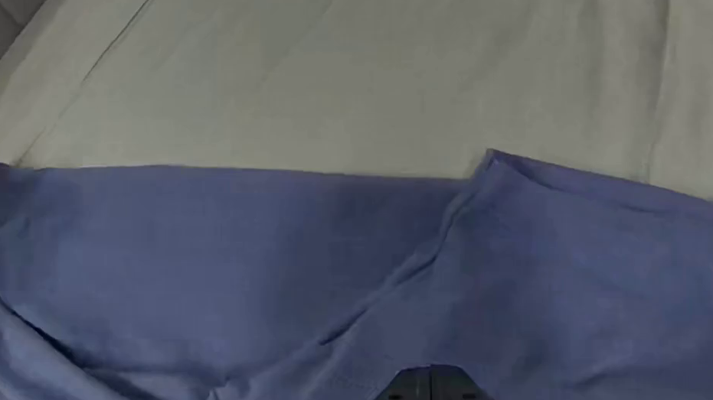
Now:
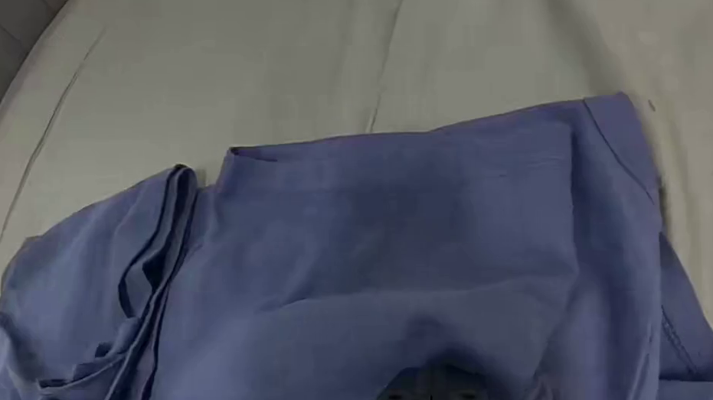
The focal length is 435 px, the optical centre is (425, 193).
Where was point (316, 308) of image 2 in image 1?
[583, 379]
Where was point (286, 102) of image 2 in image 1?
[524, 103]
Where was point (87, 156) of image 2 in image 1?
[194, 79]
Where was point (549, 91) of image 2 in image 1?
out of view
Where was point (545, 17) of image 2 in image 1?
out of view
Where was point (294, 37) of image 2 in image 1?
[521, 22]
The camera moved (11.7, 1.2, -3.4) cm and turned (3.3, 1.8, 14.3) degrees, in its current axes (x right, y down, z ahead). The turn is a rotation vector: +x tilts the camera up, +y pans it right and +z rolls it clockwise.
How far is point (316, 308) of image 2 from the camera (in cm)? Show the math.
Same point in image 1: (583, 379)
Lens distortion: too large to triangulate
Depth by eye ≈ 17.8 cm
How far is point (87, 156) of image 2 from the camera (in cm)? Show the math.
Same point in image 1: (194, 79)
Lens distortion: too large to triangulate
Depth by eye ≈ 32.7 cm
